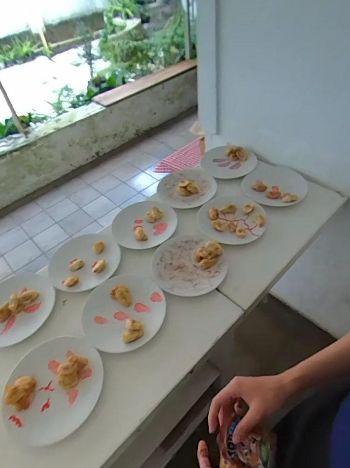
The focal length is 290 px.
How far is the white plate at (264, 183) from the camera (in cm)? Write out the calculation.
Edge pixels: (243, 179), (307, 193)
Physical size ≈ 21.7 cm
Size in pixels = √((307 - 243)² + (193 - 179)²) = 66 px
Depth = focal length · physical size / size in pixels = 290 · 21.7 / 66 = 95.3 cm
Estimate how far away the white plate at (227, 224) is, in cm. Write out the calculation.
Edge pixels: (197, 221), (266, 221)
Physical size ≈ 20.8 cm
Size in pixels = 266 - 197 = 69 px
Depth = focal length · physical size / size in pixels = 290 · 20.8 / 69 = 87.4 cm
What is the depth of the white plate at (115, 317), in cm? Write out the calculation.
Edge pixels: (81, 313), (166, 313)
Physical size ≈ 20.4 cm
Size in pixels = 166 - 81 = 85 px
Depth = focal length · physical size / size in pixels = 290 · 20.4 / 85 = 69.6 cm
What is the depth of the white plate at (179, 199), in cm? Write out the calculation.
Edge pixels: (156, 193), (216, 183)
Physical size ≈ 20.9 cm
Size in pixels = √((216 - 156)² + (193 - 183)²) = 61 px
Depth = focal length · physical size / size in pixels = 290 · 20.9 / 61 = 99.4 cm
